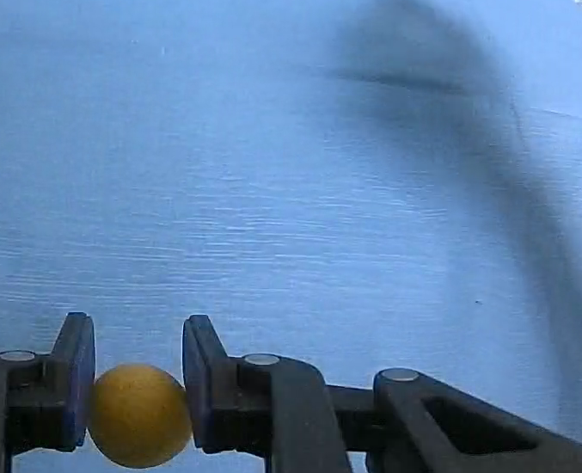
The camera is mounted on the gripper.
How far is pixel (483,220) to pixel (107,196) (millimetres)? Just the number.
196
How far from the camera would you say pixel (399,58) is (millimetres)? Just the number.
373
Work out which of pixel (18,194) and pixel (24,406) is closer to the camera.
pixel (24,406)
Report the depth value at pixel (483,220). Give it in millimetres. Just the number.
334
